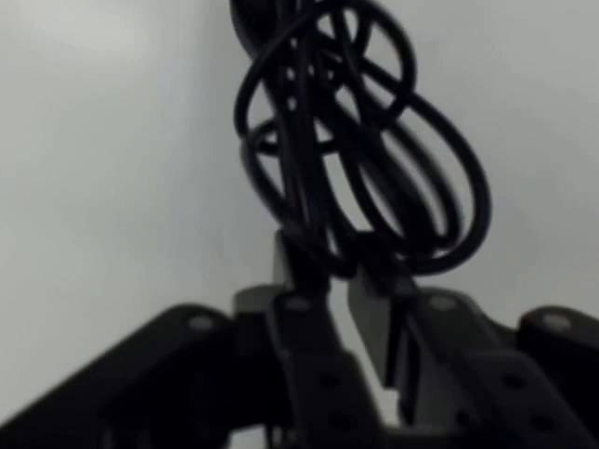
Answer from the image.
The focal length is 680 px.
what depth is pixel (191, 310) at
Answer:
12 centimetres.
Estimate the camera's range to pixel (456, 353).
Answer:
11 centimetres.
What's the camera depth reading for pixel (496, 217)?
Answer:
28 centimetres.
Need to know the nearer one: pixel (384, 429) or pixel (79, 276).
Answer:
Pixel (384, 429).
Let me know whether pixel (566, 101) is farther from the camera than 40 centimetres. (yes/no)
Answer:
No.
Depth estimate for pixel (41, 324), please.
Answer:
26 centimetres.
So how far is pixel (191, 310) from pixel (456, 353)?
Answer:
4 centimetres.
